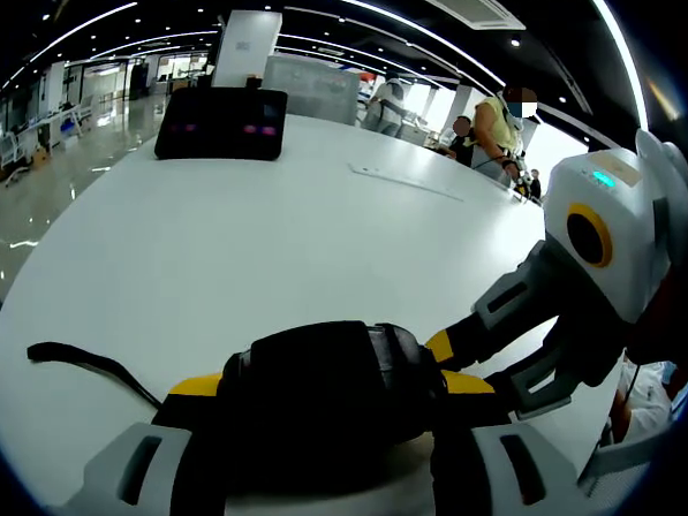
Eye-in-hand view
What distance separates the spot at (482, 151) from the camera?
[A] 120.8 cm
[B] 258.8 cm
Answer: [A]
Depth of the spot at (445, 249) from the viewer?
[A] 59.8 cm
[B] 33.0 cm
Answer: [B]
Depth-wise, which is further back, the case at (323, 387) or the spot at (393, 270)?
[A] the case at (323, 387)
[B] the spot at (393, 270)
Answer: [B]
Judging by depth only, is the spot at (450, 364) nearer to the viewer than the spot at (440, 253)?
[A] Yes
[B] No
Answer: [A]
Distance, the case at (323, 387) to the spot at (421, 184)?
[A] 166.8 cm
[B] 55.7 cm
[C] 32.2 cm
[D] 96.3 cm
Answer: [B]
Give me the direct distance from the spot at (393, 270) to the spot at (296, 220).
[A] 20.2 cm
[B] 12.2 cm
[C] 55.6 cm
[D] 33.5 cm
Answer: [B]
